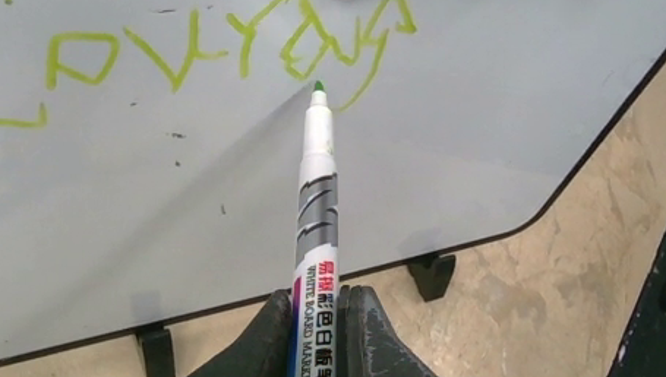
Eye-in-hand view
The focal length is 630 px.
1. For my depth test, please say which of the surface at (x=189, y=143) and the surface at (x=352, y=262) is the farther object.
the surface at (x=352, y=262)
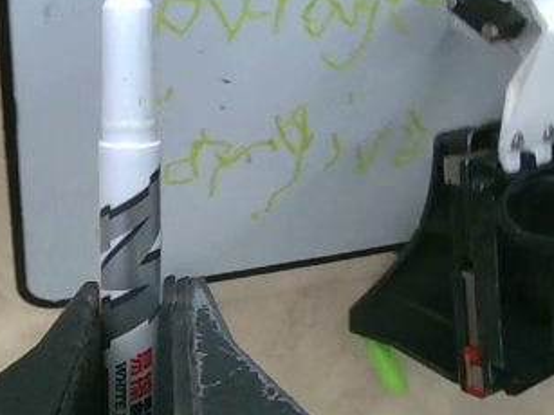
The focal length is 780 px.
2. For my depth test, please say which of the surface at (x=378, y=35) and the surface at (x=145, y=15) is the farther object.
the surface at (x=378, y=35)
